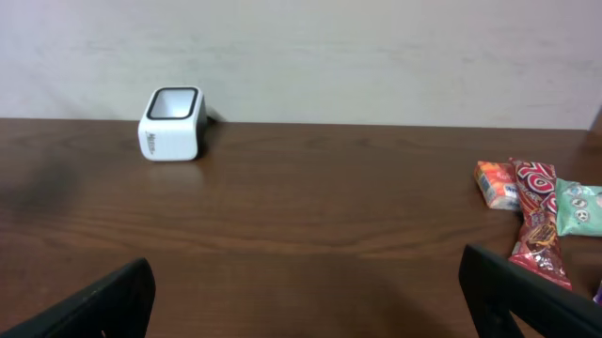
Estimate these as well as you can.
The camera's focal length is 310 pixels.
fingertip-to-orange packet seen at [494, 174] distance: 41 centimetres
